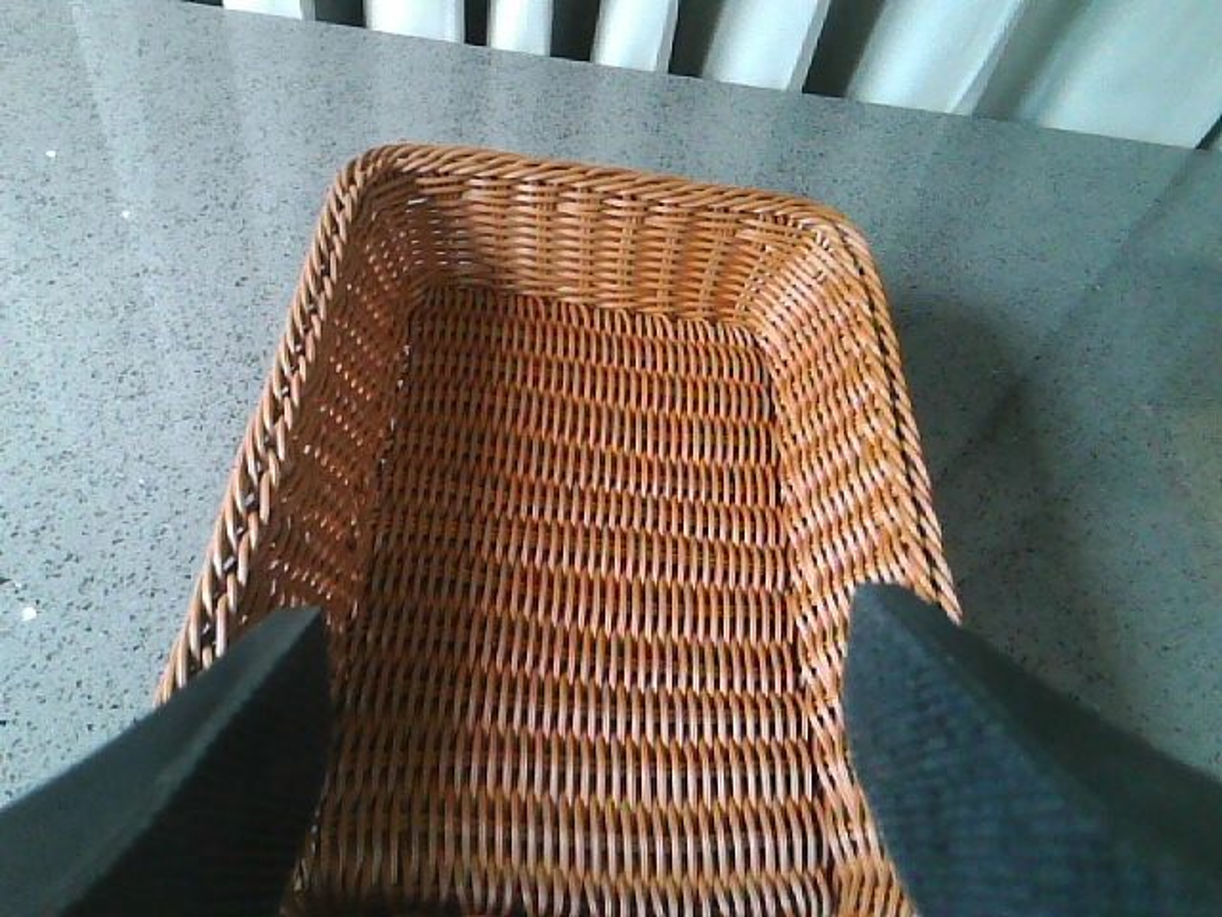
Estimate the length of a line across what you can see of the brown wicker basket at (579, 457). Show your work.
True size ≈ 24.4 cm
Opposite edges: (222, 508), (956, 611)
Size in the image = √((956 − 222)² + (611 − 508)²) = 741 px
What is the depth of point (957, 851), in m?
0.085
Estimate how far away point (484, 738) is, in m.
0.321
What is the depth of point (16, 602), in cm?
33.8
